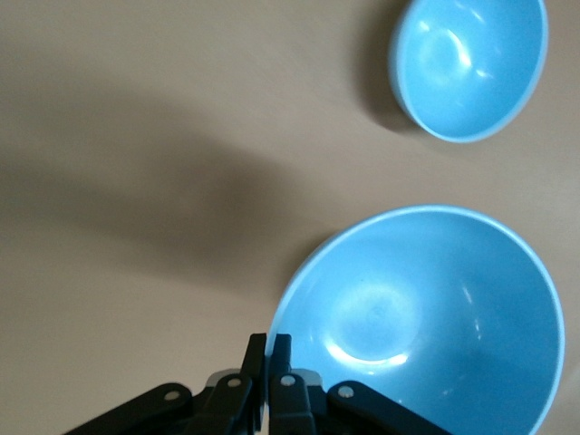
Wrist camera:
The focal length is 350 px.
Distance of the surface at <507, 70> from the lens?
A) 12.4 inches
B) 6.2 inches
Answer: A) 12.4 inches
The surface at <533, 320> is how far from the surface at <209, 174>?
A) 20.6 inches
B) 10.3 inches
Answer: B) 10.3 inches
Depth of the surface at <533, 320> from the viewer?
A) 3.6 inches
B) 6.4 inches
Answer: B) 6.4 inches
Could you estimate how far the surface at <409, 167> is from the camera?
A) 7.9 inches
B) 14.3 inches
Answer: B) 14.3 inches
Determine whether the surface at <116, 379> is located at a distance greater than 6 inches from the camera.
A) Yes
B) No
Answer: A) Yes
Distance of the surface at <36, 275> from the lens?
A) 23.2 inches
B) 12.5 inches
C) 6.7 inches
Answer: B) 12.5 inches
